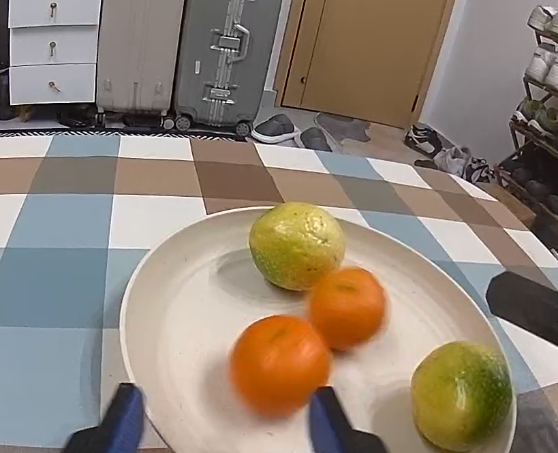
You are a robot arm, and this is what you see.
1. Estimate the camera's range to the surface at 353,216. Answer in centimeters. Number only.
37.4
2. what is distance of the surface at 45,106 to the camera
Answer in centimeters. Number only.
151.3
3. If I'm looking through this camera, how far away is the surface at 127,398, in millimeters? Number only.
101
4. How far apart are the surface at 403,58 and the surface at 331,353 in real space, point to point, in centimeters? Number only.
244.9
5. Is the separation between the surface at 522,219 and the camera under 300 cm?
Yep
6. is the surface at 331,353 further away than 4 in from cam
Yep
